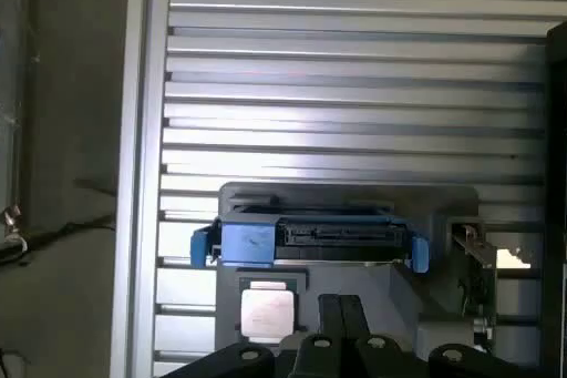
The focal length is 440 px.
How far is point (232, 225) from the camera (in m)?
0.210
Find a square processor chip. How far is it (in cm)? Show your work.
Position in the image: (268, 313)
Edges: (240, 315), (294, 315)
Apparent size = 294 - 240 = 54 px
True size: about 4.2 cm
Distance from the camera = focal length * true size / apparent size = 440 * 4.2 / 54 = 34.2 cm
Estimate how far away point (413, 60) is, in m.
0.375
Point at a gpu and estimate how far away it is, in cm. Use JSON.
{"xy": [474, 282], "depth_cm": 31.5}
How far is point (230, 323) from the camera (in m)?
0.355
